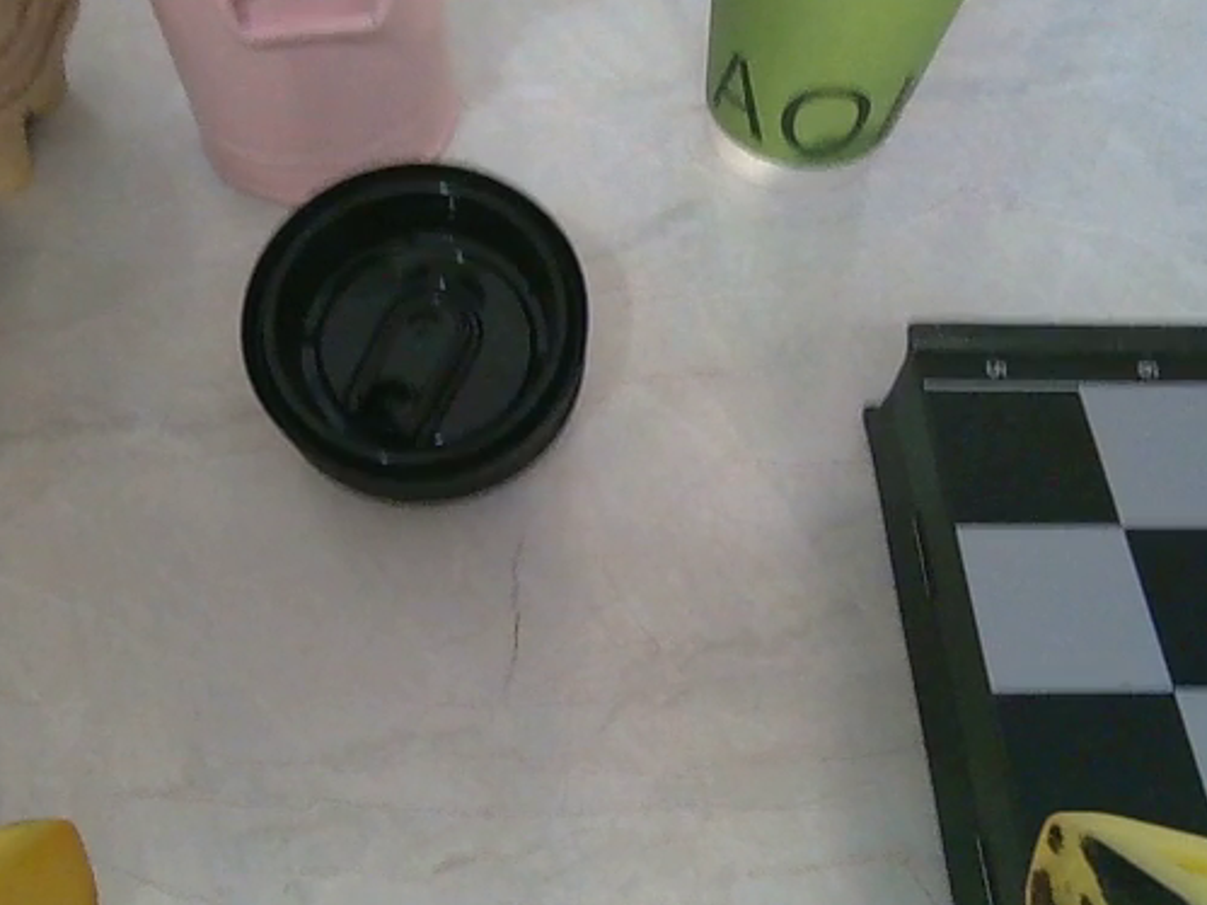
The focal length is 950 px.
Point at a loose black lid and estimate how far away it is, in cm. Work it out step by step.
Pixel: (419, 332)
Opposite edges: (243, 331), (586, 331)
Apparent size = 586 - 243 = 343 px
Real size ≈ 9.0 cm
Distance from the camera = focal length × real size / apparent size = 950 × 9.0 / 343 = 24.9 cm
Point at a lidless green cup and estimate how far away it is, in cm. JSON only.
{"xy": [847, 35], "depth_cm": 26.6}
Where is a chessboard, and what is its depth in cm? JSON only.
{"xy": [1138, 579], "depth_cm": 21.7}
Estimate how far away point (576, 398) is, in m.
0.260
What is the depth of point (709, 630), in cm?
25.4
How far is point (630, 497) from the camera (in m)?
0.273
